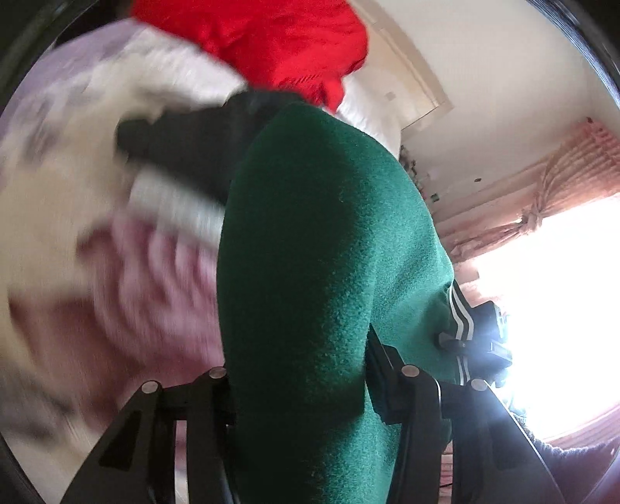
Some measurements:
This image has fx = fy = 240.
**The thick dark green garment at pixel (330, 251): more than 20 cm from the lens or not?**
Nope

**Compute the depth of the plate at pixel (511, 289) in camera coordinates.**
There isn't a plate in this view.

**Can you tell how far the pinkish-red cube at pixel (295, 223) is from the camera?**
I can't see the pinkish-red cube here.

